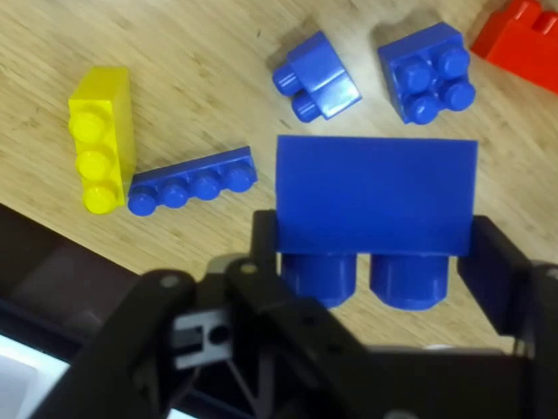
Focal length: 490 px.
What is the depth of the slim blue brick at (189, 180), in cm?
49.0
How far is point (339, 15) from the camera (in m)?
0.424
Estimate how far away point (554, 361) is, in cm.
8.4
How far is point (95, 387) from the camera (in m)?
0.081
